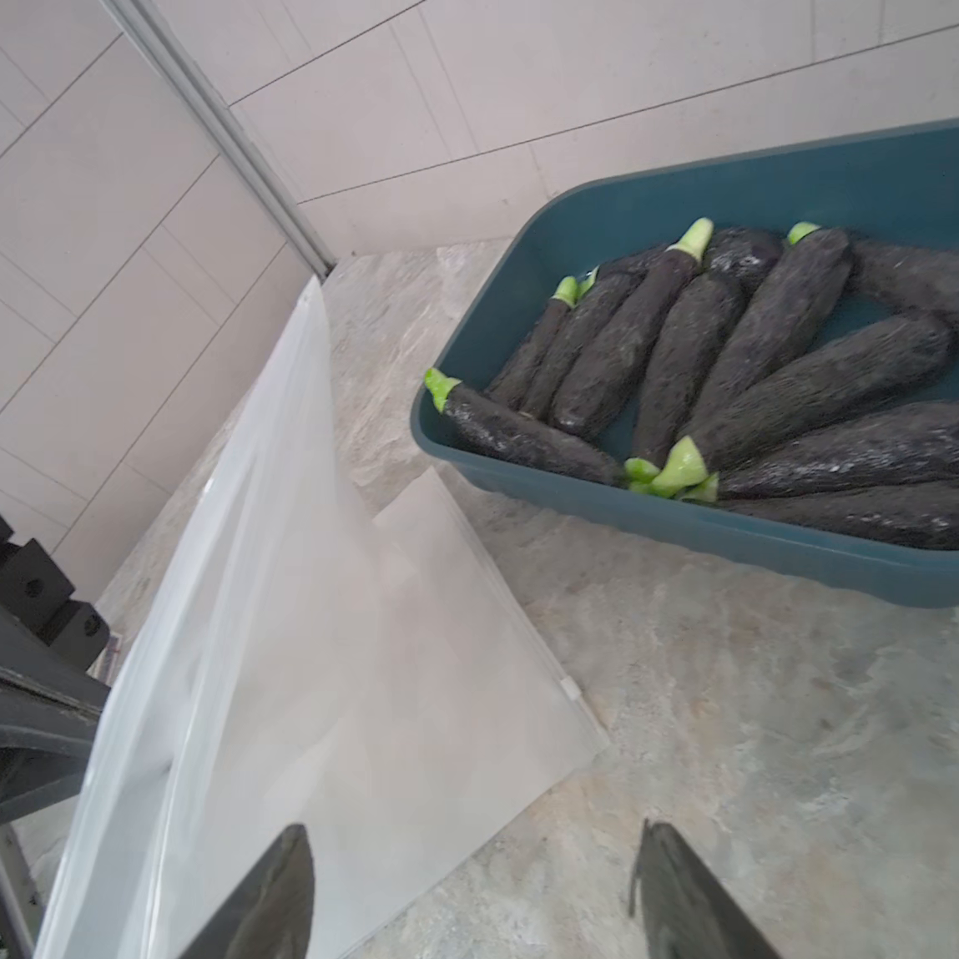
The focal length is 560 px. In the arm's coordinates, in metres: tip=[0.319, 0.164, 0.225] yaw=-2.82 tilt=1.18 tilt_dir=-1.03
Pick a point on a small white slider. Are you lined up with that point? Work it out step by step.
Small white slider: at (570, 687)
Spot straight below the gripper: (698, 942)
Error right in the picture ≈ -0.044 m
Error up in the picture ≈ 0.112 m
Picture right, in the arm's axes = (cos(yaw), sin(yaw)) = (cos(-2.82), sin(-2.82)) = (-0.949, -0.316)
Picture up, in the arm's axes = (-sin(yaw), cos(yaw)) = (0.316, -0.949)
Move = error right × picture right + error up × picture up = -0.044 × (-0.949, -0.316) + 0.112 × (0.316, -0.949) = (0.077, -0.092) m
Target = tip + move = (0.319, 0.164) + (0.077, -0.092) = (0.396, 0.072) m
Length of the move = √(0.077² + (-0.092)²) = 0.120 m
Lined up (within 0.02 m)? 0.120 ≥ 0.02, so no
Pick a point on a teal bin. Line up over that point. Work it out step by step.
Teal bin: at (825, 179)
Spot straight below the gripper: (698, 942)
Error right in the picture ≈ 0.166 m
Error up in the picture ≈ 0.349 m
Picture right, in the arm's axes = (cos(yaw), sin(yaw)) = (cos(-2.82), sin(-2.82)) = (-0.949, -0.316)
Picture up, in the arm's axes = (-sin(yaw), cos(yaw)) = (0.316, -0.949)
Move = error right × picture right + error up × picture up = 0.166 × (-0.949, -0.316) + 0.349 × (0.316, -0.949) = (-0.047, -0.384) m
Target = tip + move = (0.319, 0.164) + (-0.047, -0.384) = (0.272, -0.220) m
Length of the move = √((-0.047)² + (-0.384)²) = 0.387 m
Lined up to begin with (within 0.02 m)? 0.387 ≥ 0.02, so no
